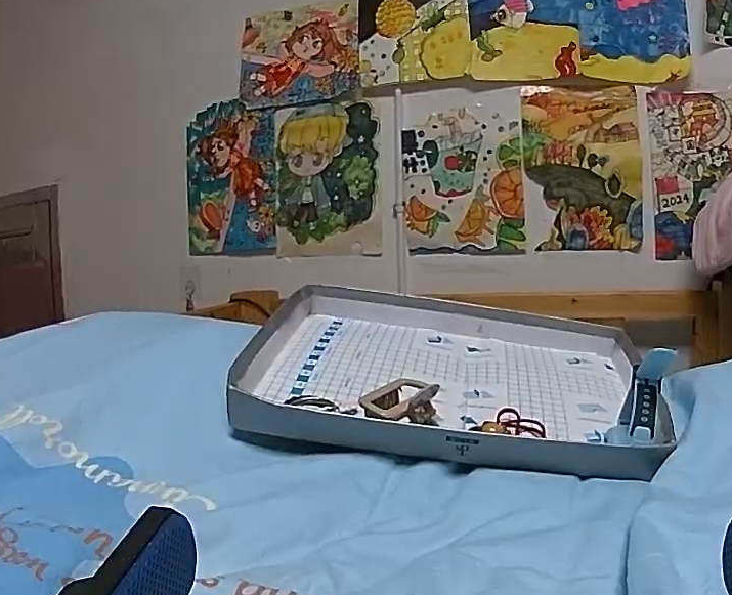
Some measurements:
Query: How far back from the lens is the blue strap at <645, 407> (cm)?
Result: From the viewpoint of this photo, the blue strap at <645, 407> is 43.8 cm away.
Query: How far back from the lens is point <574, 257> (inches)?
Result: From where the picture was taken, point <574, 257> is about 51.2 in away.
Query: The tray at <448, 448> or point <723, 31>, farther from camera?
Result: Depth comparison of the tray at <448, 448> and point <723, 31>: the farther is point <723, 31>.
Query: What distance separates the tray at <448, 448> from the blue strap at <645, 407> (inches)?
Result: The blue strap at <645, 407> lies at a distance from the tray at <448, 448> of about 6.0 in.
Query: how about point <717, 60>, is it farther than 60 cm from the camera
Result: Yes.
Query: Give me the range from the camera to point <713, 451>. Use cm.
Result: Relative to the camera, point <713, 451> sits at a depth of 41.8 cm.
